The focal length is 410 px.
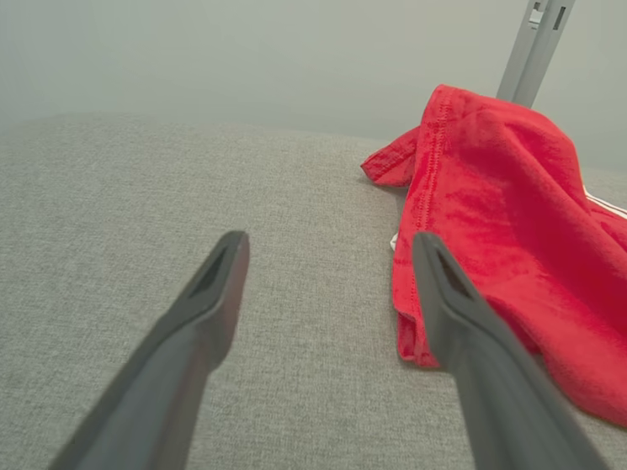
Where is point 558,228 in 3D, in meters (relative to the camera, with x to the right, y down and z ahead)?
(0.138, -0.004, 0.230)

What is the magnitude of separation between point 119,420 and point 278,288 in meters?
0.179

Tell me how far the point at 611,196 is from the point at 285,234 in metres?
0.321

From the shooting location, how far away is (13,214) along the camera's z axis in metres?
0.277

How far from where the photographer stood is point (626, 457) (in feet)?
0.607

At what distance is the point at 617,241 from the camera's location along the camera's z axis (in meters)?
0.240

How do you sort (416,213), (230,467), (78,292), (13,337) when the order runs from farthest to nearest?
1. (416,213)
2. (78,292)
3. (13,337)
4. (230,467)

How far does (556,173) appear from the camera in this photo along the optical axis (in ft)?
0.791

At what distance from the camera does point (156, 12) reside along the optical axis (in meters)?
0.645

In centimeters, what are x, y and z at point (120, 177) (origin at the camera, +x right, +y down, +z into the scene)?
(-15.2, -4.5, 32.3)

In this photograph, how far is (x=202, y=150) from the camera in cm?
37.4

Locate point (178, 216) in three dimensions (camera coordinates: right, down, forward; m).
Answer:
(-0.094, -0.013, 0.287)

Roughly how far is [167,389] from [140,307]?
17.0 centimetres

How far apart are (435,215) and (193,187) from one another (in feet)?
0.592

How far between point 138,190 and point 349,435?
0.749 ft

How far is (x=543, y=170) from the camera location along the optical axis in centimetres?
23.4

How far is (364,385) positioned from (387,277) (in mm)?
76

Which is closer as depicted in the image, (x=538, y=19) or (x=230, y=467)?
(x=230, y=467)

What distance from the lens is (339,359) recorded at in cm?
20.9

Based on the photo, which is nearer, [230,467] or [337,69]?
[230,467]

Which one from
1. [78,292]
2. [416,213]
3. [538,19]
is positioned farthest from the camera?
[538,19]

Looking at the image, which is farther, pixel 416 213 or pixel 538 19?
pixel 538 19

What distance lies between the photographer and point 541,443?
57 mm
